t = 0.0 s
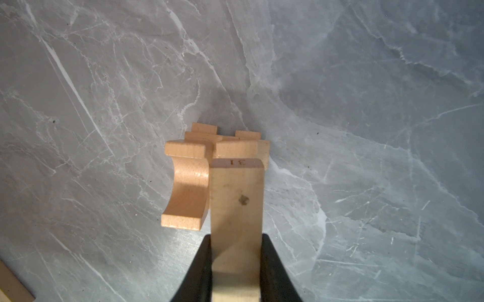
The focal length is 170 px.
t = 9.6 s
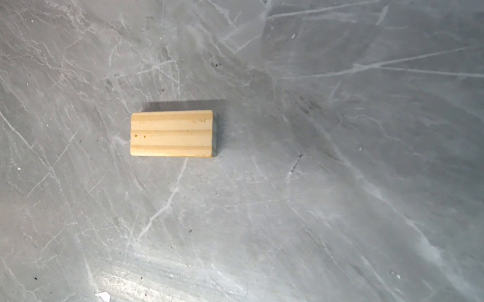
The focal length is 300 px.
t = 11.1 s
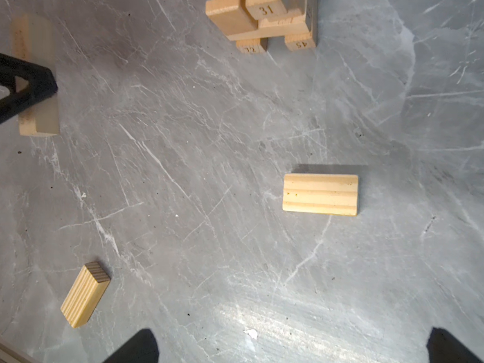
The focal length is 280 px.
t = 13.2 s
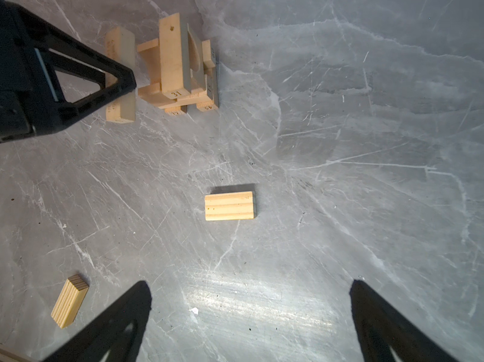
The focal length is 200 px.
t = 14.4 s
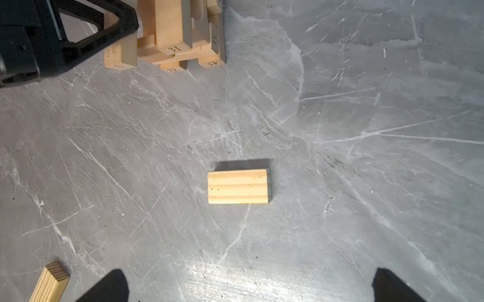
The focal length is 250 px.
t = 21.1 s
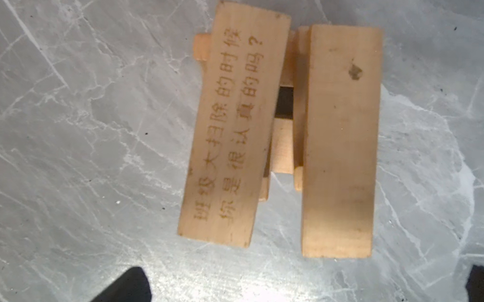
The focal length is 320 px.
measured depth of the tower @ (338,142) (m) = 0.106
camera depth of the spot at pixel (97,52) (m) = 0.187
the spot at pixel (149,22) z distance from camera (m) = 0.179
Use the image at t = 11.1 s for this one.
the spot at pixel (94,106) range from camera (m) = 0.363
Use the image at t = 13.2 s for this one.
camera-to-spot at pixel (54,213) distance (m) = 0.344
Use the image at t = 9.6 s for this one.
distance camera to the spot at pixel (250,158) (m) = 0.206
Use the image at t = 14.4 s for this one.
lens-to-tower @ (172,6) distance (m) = 0.194
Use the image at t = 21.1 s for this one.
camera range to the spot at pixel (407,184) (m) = 0.179
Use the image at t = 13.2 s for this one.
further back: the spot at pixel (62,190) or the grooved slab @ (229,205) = spot at pixel (62,190)
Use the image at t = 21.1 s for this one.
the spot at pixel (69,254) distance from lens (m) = 0.213
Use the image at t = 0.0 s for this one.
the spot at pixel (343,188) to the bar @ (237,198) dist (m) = 0.149
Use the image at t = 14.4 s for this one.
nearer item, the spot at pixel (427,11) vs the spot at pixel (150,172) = spot at pixel (427,11)
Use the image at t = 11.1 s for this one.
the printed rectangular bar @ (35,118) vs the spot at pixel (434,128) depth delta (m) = 0.036
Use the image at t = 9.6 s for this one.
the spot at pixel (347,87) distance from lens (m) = 0.200
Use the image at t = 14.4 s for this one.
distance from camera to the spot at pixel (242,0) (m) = 0.255
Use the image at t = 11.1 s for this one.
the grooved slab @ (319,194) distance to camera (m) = 0.208
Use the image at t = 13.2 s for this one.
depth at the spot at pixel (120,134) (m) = 0.310
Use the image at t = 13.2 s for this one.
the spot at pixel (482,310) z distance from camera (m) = 0.175
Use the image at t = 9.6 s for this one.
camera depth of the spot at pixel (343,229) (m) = 0.199
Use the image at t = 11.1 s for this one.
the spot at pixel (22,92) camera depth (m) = 0.207
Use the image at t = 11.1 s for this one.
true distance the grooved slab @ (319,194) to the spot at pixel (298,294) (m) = 0.082
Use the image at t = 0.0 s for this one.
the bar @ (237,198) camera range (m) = 0.077
